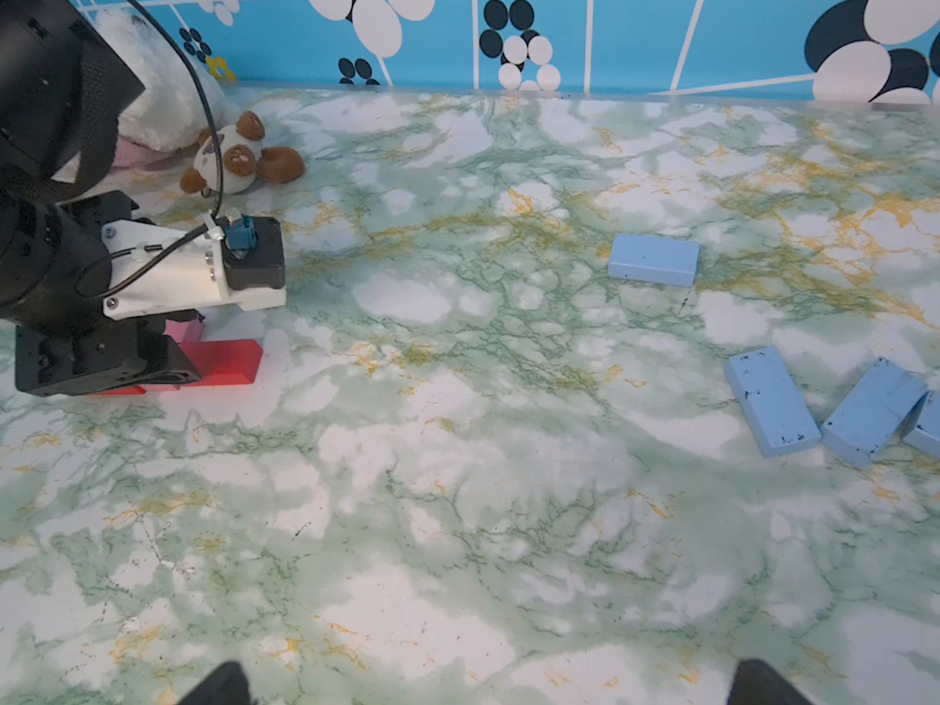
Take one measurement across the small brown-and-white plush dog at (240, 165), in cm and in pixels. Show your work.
Actual size ≈ 5.9 cm
Edge pixels: (232, 126), (245, 189)
Size in pixels = sqrt((245 - 232)^2 + (189 - 126)^2) = 64 px
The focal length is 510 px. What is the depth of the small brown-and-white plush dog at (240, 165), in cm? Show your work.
Depth = focal length * actual size / size in pixels = 510 * 5.9 / 64 = 47.0 cm
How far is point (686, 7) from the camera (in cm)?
44.6
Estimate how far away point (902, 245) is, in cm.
36.1
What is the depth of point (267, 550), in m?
0.316
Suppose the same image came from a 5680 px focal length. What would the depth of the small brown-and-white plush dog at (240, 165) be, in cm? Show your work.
Depth = focal length * actual size / size in pixels = 5680 * 5.9 / 64 = 523.6 cm
